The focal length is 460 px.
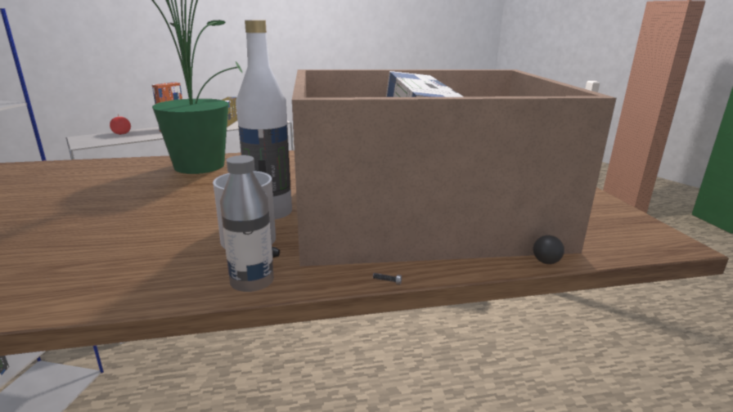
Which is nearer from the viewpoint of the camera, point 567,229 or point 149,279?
point 149,279

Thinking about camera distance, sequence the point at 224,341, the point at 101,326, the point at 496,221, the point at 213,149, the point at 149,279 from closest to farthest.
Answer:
the point at 101,326 < the point at 149,279 < the point at 496,221 < the point at 213,149 < the point at 224,341

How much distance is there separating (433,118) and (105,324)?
436mm

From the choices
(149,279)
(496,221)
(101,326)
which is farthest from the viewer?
(496,221)

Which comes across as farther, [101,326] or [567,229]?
[567,229]

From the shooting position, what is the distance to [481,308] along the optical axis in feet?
6.66

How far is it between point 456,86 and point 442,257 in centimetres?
35.4

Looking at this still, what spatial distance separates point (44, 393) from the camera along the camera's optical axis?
1.54 metres

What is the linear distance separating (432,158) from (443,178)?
32 mm

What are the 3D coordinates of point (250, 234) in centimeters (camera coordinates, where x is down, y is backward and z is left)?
(3.2, -52.4, 13.3)

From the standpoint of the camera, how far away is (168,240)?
672 mm

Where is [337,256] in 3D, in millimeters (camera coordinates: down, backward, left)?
(67, -610, 39)

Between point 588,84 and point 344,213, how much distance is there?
1583mm

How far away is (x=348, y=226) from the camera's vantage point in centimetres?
59.5

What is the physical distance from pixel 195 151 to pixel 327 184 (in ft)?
1.53

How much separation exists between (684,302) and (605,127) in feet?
6.51

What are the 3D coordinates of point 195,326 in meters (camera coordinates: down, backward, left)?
(0.137, -0.519, 0.195)

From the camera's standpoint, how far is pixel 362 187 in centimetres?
57.6

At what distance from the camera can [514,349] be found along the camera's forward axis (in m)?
1.79

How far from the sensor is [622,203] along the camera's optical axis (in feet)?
2.72

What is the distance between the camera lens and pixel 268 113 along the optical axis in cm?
67.8

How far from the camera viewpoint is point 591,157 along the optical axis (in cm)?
59.6
